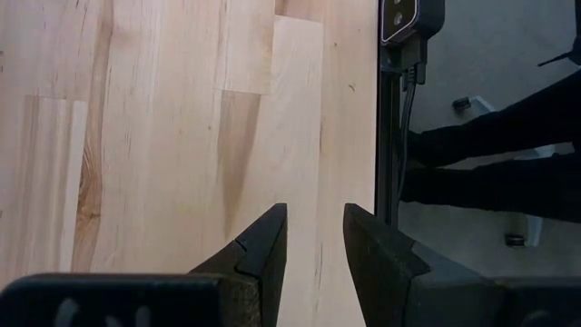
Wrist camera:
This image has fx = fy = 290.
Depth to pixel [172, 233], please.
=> 0.22 m.
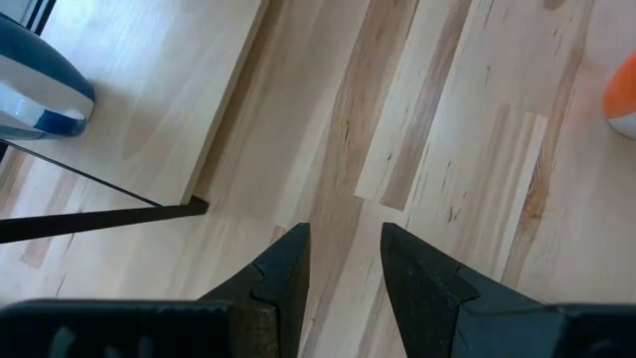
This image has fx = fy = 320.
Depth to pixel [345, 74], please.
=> 0.29 m.
